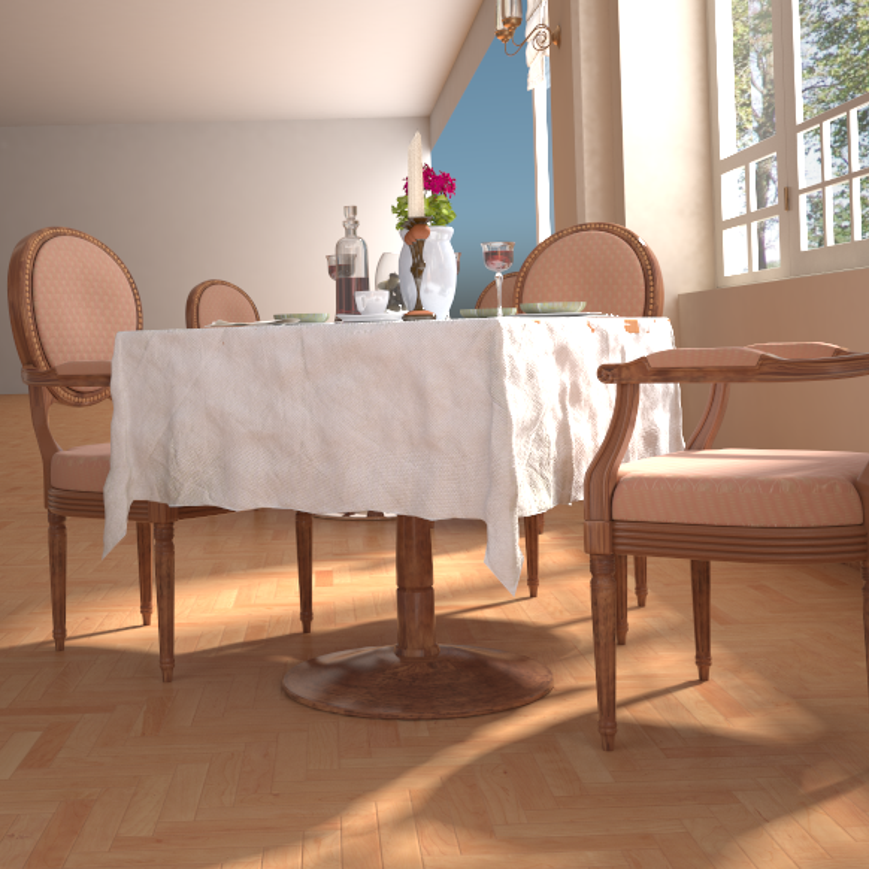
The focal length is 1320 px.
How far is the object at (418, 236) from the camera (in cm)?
229.0
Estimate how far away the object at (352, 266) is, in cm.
250.0
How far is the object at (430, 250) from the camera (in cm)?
247.6
